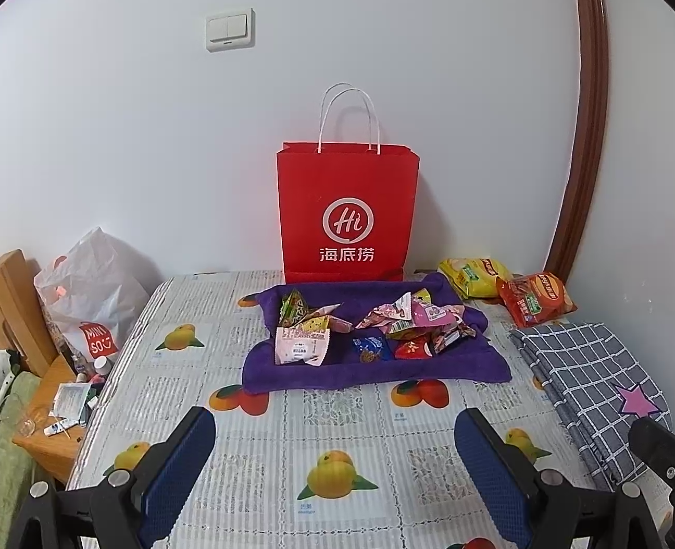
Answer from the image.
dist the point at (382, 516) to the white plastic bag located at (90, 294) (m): 0.638
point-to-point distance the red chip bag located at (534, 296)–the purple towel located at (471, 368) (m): 0.257
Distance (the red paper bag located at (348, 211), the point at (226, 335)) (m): 0.286
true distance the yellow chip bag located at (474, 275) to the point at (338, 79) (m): 0.464
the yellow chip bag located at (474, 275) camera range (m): 0.611
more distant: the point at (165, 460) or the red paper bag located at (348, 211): red paper bag located at (348, 211)
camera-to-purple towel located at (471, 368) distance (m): 0.420
